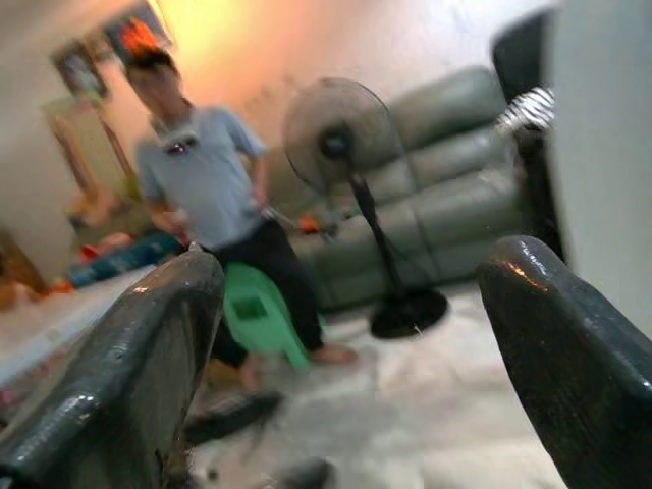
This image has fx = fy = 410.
the depth at the point at x=579, y=382? [mm] Return JSON.
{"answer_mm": 67}
Is the point at x=512, y=247 at a shallower depth than the point at x=522, y=131? Return JSON.
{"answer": true}
how far away is the point at x=589, y=363 from the camera in this shot
[mm] Return JSON.
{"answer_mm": 64}
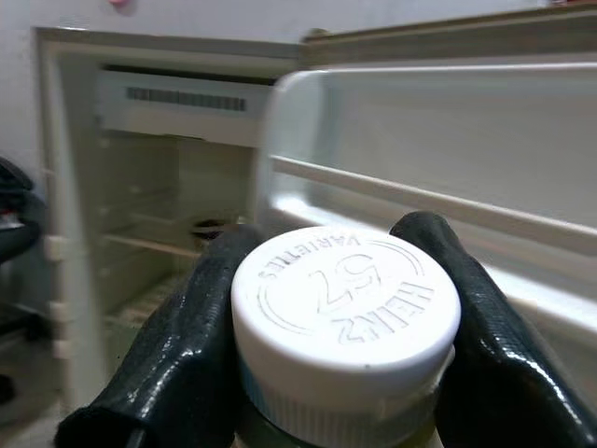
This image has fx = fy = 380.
the depth at the open fridge seen at x=66, y=186? [mm] Return JSON.
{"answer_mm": 618}
Is the point at x=516, y=268 at a shallower depth than the white lid seen at x=345, y=314? Return JSON.
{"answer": false}
how far away is the point at x=321, y=207 from the camera in this shot
[mm] Return JSON.
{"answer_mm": 354}
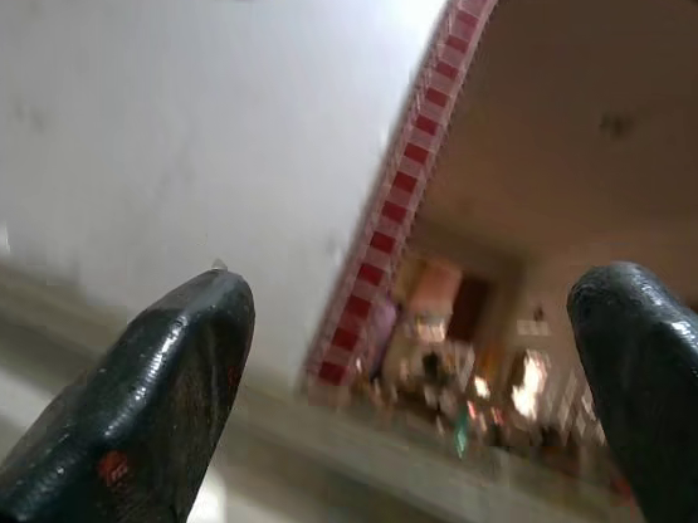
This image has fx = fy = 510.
the depth at the point at x=156, y=142? [mm] Return JSON.
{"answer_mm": 855}
Is the point at x=599, y=332 at a shallower depth than the point at x=37, y=71? Return JSON.
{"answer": true}
how far away is the point at x=108, y=160 from the camera in this shot
[mm] Return JSON.
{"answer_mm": 839}
